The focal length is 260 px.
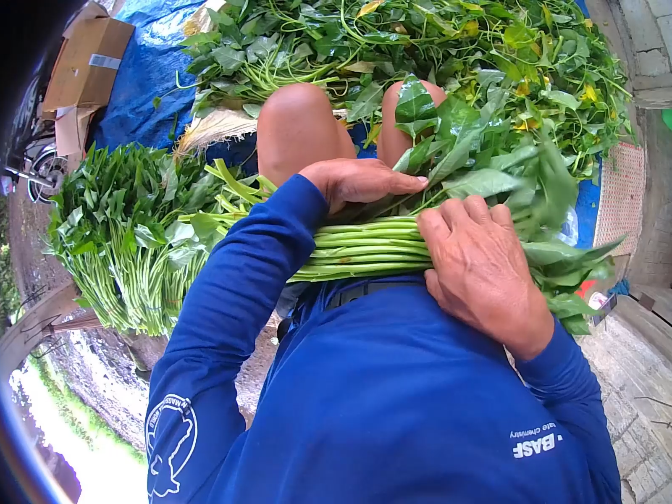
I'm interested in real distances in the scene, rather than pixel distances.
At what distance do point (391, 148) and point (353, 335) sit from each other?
27.0 cm

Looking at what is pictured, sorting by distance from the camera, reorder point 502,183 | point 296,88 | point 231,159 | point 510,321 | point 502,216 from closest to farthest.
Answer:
point 510,321 → point 502,216 → point 502,183 → point 296,88 → point 231,159

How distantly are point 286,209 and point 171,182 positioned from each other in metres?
0.428

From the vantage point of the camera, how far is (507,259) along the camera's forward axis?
0.197 meters

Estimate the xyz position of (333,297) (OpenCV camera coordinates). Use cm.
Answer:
(-0.4, 6.1, 34.0)

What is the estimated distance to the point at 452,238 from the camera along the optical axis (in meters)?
0.227

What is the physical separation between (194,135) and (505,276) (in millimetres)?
682

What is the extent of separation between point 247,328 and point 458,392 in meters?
0.214

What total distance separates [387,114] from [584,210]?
801 millimetres

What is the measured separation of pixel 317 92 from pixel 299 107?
4.1cm

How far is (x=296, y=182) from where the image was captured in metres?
0.266

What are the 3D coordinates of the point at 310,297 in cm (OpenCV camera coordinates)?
(-3.9, 6.9, 38.9)

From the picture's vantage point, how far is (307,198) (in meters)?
0.268

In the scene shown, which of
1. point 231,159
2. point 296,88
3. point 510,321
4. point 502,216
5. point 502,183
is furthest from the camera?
point 231,159

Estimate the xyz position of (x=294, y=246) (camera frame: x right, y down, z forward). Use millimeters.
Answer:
(-44, -6, 275)

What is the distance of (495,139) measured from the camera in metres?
0.294

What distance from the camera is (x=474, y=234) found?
0.220m

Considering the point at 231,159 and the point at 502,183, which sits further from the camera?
the point at 231,159

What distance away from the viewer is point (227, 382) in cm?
23.3

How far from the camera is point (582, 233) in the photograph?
600mm

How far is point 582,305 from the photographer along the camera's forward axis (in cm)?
17.5

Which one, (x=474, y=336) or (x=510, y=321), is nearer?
(x=510, y=321)
